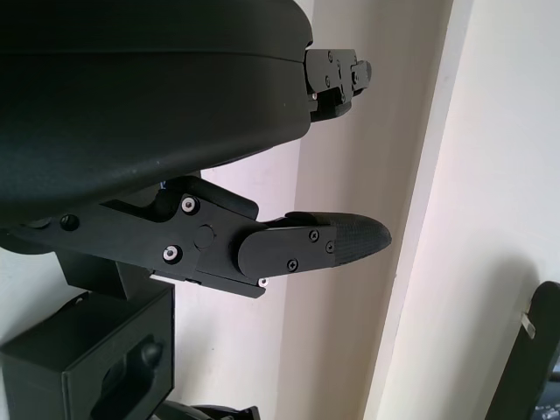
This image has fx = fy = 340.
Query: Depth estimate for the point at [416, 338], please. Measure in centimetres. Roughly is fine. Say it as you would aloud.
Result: seventy-four centimetres
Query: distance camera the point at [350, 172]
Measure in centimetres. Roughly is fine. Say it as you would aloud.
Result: sixty-three centimetres
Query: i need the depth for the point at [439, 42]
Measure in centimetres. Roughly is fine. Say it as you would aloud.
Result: fifty-three centimetres
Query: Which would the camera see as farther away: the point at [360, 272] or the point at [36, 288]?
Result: the point at [360, 272]
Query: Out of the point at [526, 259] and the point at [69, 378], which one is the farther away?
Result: the point at [526, 259]
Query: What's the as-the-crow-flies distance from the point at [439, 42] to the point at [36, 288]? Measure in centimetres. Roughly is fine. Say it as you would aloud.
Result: sixty centimetres
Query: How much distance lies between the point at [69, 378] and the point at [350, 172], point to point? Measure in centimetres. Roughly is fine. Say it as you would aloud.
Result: fifty-five centimetres
